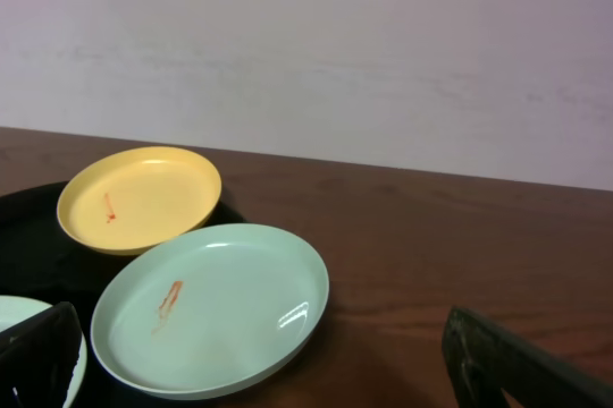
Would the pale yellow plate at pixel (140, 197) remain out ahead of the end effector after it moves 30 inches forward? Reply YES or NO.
NO
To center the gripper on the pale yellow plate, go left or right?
Left
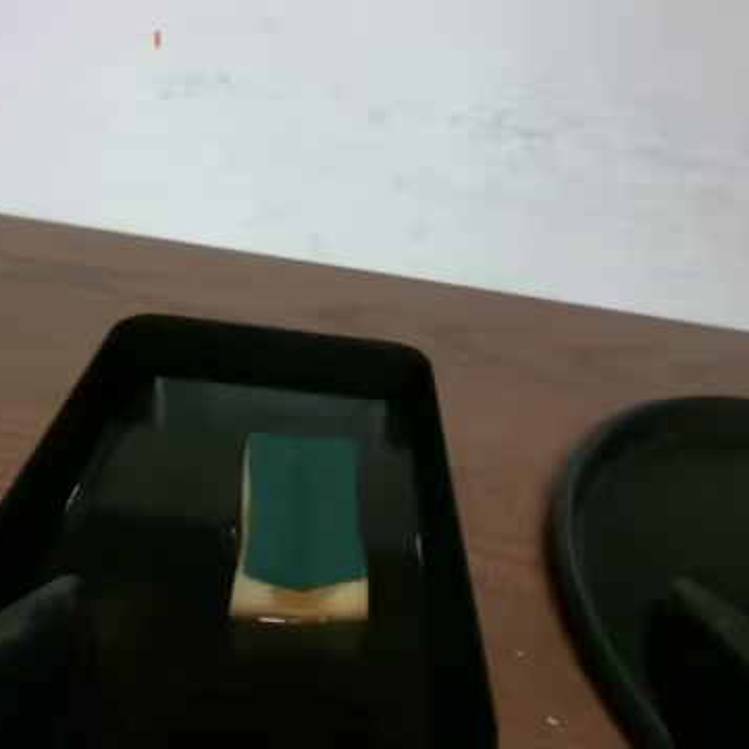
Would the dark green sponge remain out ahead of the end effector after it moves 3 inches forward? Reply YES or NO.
YES
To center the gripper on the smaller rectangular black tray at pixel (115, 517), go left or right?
Left
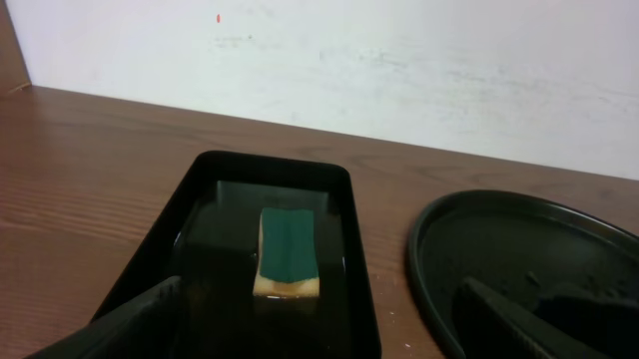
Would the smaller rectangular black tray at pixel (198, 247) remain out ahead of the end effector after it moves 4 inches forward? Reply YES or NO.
YES
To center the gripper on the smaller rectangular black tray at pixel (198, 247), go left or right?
Left
